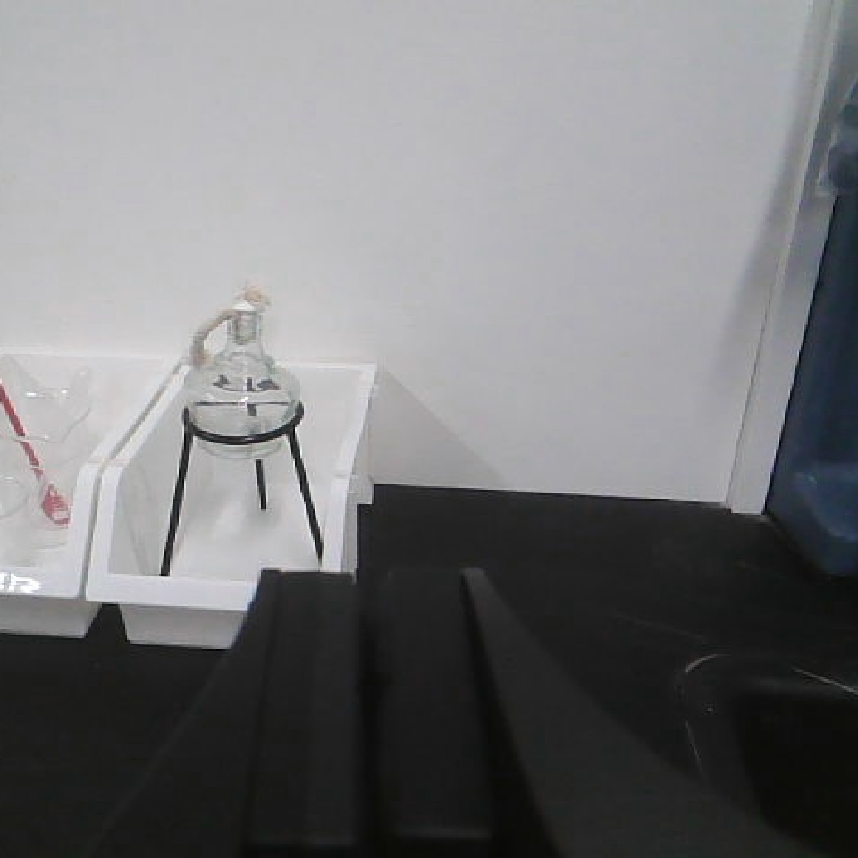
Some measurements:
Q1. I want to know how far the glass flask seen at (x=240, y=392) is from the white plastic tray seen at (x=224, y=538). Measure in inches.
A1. Roughly 6.3 in

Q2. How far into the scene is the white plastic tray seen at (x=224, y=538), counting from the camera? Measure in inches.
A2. Roughly 27.0 in

